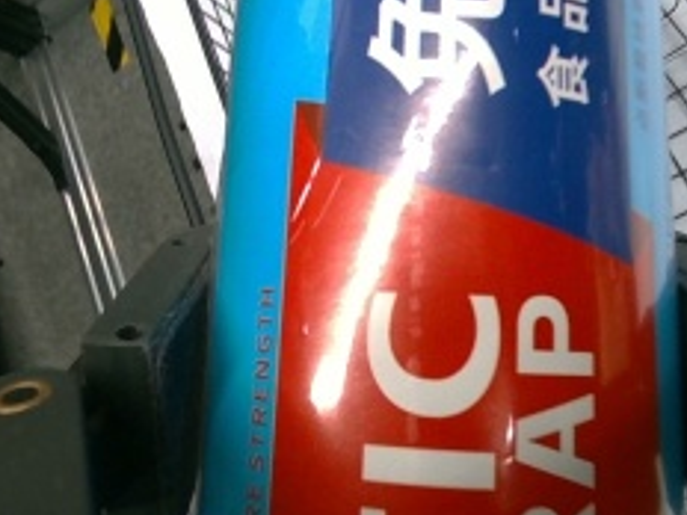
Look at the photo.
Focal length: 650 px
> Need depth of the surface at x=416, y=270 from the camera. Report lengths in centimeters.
Its depth is about 6.3 cm.
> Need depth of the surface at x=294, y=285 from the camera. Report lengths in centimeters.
Its depth is about 6.7 cm.
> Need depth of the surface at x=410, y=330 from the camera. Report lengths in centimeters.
Its depth is about 6.3 cm.
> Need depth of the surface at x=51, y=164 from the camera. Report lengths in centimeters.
Its depth is about 130.0 cm.
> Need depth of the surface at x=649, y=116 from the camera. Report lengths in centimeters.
Its depth is about 7.3 cm.
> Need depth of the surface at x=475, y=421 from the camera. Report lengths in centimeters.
Its depth is about 6.2 cm.
